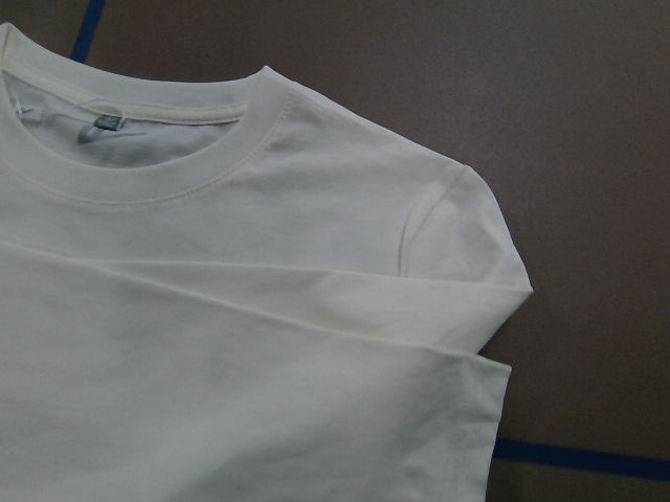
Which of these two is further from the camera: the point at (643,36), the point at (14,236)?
point at (643,36)

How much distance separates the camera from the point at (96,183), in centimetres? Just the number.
27.5

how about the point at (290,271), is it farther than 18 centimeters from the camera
yes

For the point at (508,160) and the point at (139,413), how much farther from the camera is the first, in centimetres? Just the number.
4.6

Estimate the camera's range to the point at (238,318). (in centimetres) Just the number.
25.5

